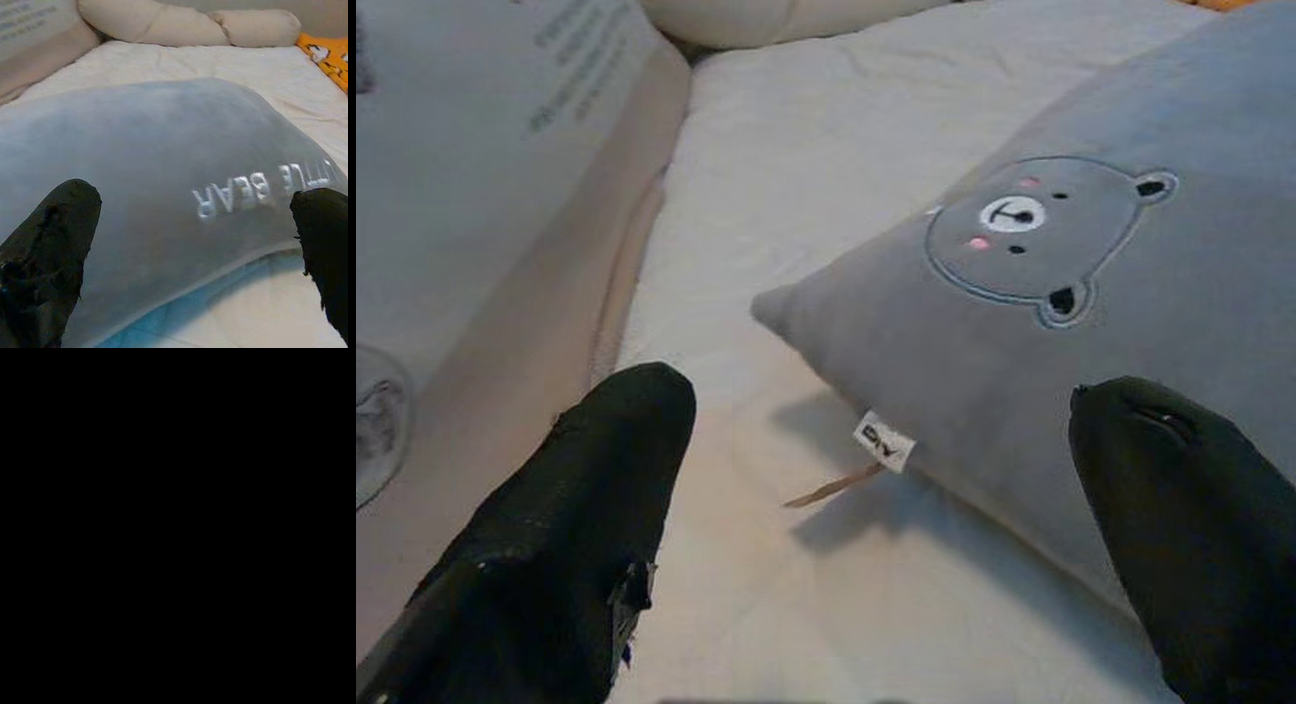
- Which is closest to the camera between the small tag at x=881, y=440 and the spot at x=545, y=274?
- I'd say the small tag at x=881, y=440.
- Tell me which of the spot at x=1007, y=605 and the spot at x=817, y=51 sits nearer to the lens.
- That would be the spot at x=1007, y=605.
- Which has the lower depth value, the spot at x=917, y=124 or the spot at x=1204, y=85?
- The spot at x=1204, y=85 is the nearer one.
- Has the spot at x=944, y=113 got more than 51in of space between it and the camera? (yes/no)
- no
- what is distance of the spot at x=771, y=560 to the camera
Use inches.
- I'd estimate 11.2in.
